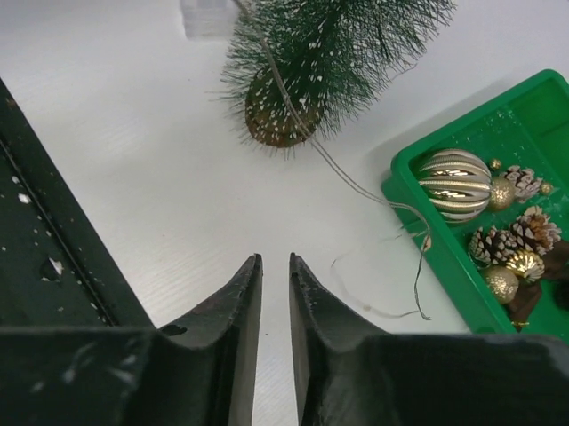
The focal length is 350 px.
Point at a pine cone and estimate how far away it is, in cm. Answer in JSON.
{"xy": [524, 179], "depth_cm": 36.1}
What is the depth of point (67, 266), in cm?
28.0
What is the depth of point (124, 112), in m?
0.323
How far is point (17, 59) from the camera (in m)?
0.314
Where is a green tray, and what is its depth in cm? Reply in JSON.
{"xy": [520, 128], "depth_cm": 42.1}
